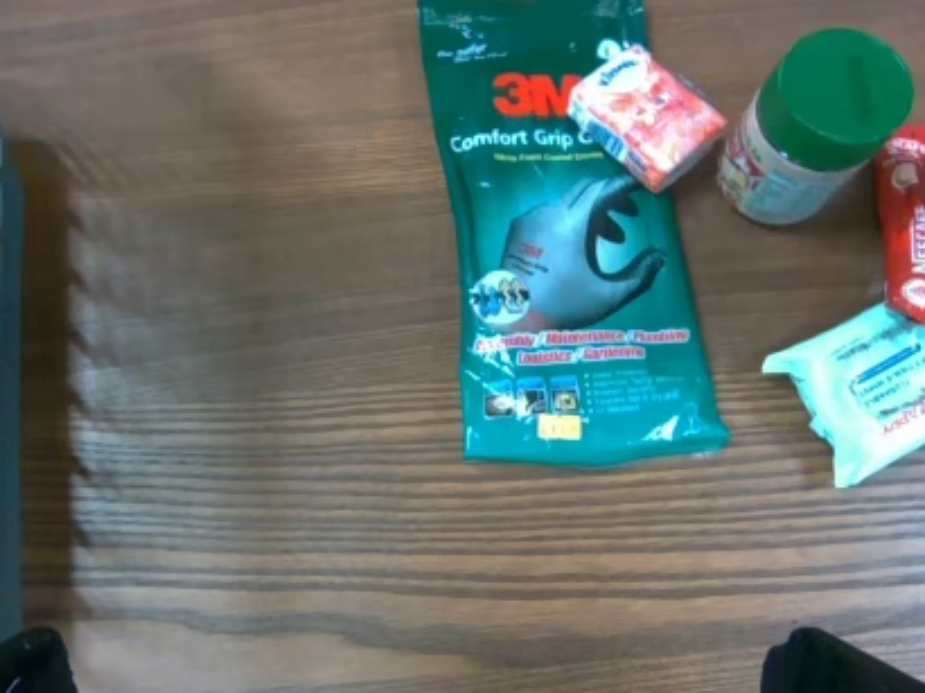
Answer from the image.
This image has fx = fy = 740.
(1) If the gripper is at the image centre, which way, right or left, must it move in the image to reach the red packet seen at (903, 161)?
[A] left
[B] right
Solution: B
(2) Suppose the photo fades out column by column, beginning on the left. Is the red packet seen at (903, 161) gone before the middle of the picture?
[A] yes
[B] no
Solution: B
